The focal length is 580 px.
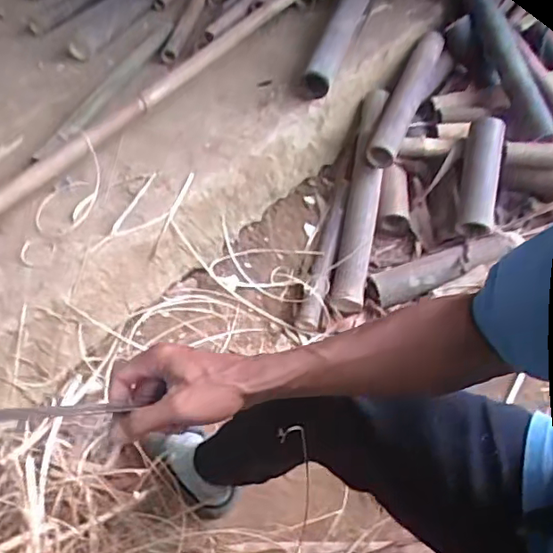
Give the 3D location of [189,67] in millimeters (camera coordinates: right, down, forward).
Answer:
(-216, -519, 1447)

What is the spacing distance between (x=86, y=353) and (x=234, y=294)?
0.348 meters

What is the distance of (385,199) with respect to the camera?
1.414 m

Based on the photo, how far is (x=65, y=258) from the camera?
45.75 inches

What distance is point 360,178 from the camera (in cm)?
148.7

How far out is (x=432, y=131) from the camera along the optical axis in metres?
1.588

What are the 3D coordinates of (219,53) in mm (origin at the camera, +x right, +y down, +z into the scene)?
(-148, -583, 1527)

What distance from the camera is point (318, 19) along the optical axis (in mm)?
1860

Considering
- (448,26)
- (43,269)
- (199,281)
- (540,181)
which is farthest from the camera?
(448,26)

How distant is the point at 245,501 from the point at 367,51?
3.988ft

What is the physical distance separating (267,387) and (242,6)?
5.064 feet

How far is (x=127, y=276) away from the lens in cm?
123.5

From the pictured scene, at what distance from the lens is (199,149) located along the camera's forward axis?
1.367m

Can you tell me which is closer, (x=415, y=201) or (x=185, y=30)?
(x=415, y=201)

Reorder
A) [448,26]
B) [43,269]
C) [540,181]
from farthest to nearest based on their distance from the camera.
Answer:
[448,26], [540,181], [43,269]

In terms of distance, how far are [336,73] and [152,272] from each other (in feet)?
2.319

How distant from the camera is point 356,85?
1.557 m

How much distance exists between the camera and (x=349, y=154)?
154.6 cm

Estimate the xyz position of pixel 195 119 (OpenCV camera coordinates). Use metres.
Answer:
(-0.207, -0.401, 1.494)

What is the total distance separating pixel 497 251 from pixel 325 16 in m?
1.019

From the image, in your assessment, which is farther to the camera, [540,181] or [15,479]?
[540,181]

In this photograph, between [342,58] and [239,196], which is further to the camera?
[342,58]

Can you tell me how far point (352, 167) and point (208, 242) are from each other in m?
0.449
